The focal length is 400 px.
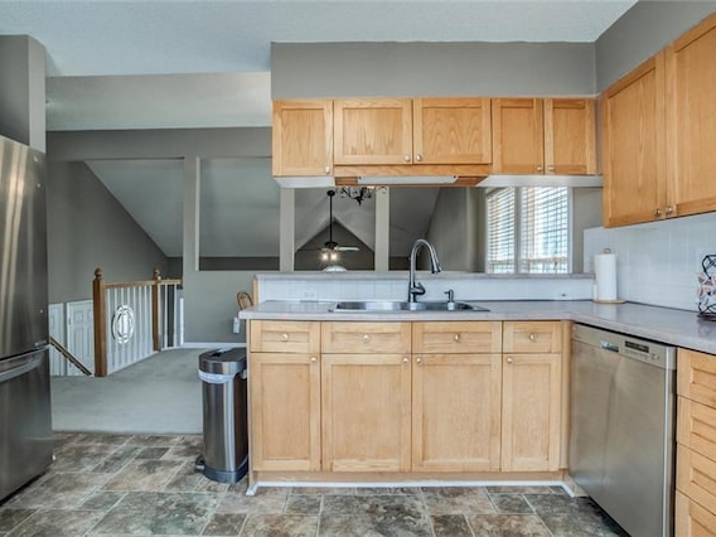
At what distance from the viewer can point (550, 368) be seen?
205 cm

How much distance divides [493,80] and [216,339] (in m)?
4.27

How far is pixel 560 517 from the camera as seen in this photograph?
6.09ft

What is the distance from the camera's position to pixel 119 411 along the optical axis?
306 cm

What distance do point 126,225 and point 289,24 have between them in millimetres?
5731

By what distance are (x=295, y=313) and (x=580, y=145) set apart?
77.0 inches

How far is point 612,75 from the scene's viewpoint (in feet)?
7.67

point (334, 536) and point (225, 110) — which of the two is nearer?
point (334, 536)

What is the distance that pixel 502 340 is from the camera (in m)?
2.04

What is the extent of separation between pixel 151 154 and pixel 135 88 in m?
1.35

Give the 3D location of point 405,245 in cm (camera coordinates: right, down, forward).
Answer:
(102, -51, 882)

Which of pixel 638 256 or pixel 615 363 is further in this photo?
pixel 638 256

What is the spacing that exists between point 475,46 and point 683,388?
211 centimetres

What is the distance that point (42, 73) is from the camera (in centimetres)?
245

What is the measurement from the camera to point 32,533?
169 cm

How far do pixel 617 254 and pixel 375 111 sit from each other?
5.68 ft

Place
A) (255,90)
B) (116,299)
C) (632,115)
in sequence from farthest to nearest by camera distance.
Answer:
(116,299) → (255,90) → (632,115)

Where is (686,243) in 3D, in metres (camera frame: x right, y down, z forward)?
(1.64, -0.12, 2.06)

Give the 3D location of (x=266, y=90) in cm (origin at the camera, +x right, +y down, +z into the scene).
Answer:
(-85, -165, 369)

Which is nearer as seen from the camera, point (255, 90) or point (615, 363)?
point (615, 363)

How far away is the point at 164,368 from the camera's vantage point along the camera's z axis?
4323 millimetres

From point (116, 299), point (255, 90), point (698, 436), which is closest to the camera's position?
point (698, 436)

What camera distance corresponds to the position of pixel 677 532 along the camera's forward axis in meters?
1.40
